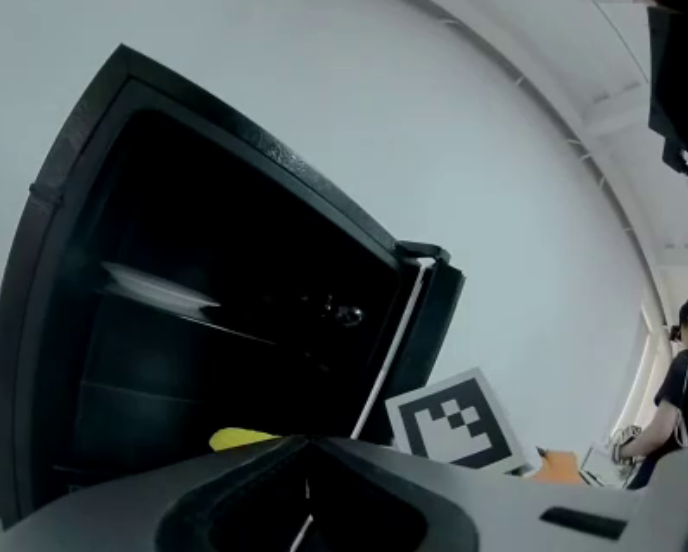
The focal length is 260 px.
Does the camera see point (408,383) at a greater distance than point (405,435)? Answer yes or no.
yes
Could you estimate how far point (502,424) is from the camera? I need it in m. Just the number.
0.120
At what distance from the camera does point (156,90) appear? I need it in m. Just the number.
0.128
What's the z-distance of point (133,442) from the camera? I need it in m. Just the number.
0.361
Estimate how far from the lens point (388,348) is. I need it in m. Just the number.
0.321
